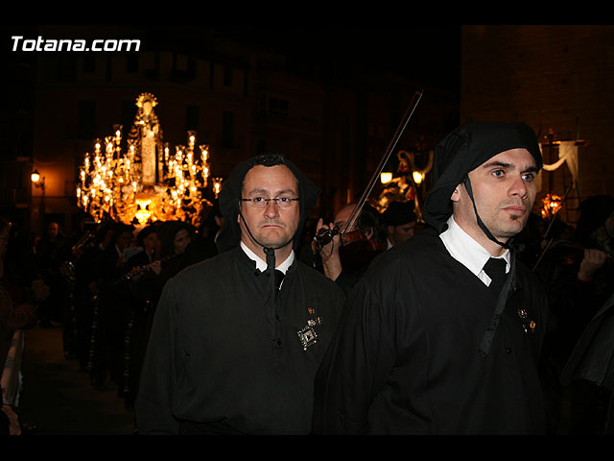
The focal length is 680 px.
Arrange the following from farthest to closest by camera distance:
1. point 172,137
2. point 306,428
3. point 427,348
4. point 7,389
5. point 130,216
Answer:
1. point 172,137
2. point 130,216
3. point 7,389
4. point 306,428
5. point 427,348

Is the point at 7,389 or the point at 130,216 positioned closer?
the point at 7,389

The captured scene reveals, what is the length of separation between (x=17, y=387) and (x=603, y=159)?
61.1 ft

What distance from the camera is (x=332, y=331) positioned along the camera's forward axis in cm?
348

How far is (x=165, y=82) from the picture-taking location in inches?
1447

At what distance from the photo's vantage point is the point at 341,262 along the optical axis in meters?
5.37

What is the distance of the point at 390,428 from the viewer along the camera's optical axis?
2664 millimetres

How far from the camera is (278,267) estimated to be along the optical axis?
3.56 m

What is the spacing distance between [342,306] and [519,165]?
1280mm

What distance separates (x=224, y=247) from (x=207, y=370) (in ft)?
3.07

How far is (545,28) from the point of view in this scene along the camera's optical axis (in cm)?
2181

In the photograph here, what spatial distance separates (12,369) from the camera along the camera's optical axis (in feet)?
18.9

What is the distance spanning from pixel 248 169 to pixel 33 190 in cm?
3684

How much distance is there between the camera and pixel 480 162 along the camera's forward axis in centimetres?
277

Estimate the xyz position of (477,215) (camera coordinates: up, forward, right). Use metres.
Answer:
(0.06, 2.80, 0.70)

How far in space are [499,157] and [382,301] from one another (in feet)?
2.49

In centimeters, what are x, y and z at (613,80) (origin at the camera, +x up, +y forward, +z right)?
(456, 2075, 930)

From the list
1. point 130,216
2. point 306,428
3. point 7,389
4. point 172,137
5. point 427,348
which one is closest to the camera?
point 427,348

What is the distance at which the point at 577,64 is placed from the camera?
69.6 ft

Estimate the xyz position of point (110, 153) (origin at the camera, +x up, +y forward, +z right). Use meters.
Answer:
(2.02, 17.89, -5.13)

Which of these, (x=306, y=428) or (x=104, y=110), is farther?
(x=104, y=110)

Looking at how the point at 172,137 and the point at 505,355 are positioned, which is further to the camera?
the point at 172,137

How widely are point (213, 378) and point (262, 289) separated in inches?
20.3
